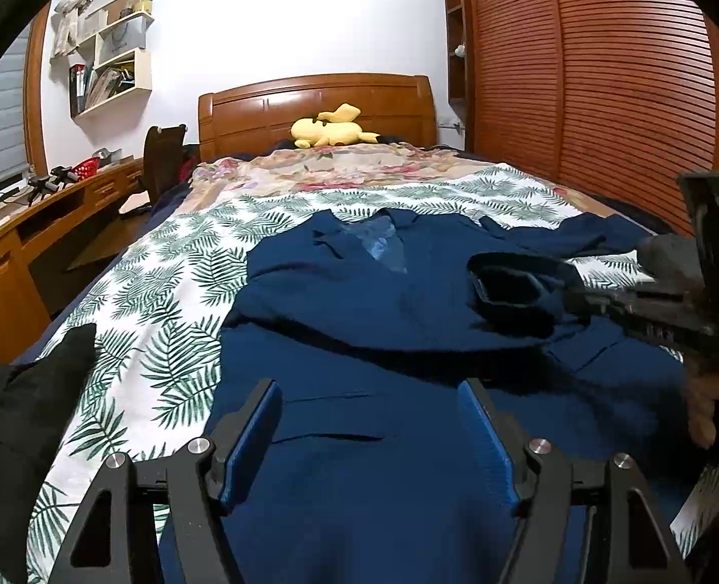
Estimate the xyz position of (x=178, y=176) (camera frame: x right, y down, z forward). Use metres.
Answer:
(-0.843, -0.548, 1.201)

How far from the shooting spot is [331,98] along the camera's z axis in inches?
60.56

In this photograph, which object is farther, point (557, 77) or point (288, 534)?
point (557, 77)

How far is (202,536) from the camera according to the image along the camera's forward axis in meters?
0.04

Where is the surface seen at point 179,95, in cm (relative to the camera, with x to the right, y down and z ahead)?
(-107.6, -118.3, 135.5)

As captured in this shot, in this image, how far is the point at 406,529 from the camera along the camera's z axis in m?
0.14

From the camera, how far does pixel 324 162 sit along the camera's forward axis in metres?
1.33

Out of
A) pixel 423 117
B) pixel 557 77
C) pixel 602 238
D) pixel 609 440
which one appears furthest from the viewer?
pixel 423 117

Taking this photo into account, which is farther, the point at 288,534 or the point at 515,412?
the point at 515,412

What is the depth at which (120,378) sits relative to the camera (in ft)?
0.79

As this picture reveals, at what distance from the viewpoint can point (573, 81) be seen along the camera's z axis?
717 millimetres

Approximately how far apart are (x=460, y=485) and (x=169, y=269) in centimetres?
54.3

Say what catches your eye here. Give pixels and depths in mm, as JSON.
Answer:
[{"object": "headboard", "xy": [316, 104], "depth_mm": 1531}, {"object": "yellow plush toy", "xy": [329, 127], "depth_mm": 1459}, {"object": "bed", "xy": [175, 270], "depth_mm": 473}, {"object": "navy jacket", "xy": [377, 472], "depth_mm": 181}]

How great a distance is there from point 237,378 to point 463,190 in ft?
2.64

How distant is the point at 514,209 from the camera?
26.37 inches

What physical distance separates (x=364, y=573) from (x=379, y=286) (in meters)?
0.32

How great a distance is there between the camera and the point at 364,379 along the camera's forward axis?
261 mm

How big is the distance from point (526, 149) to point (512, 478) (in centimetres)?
141.8
